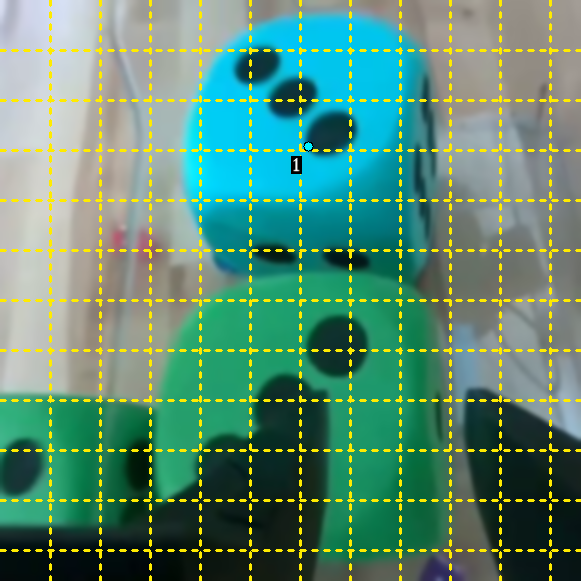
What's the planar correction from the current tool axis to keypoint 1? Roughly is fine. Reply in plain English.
Jog 24 mm left and 45 mm up.
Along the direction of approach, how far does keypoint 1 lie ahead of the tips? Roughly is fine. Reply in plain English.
86 mm or so.
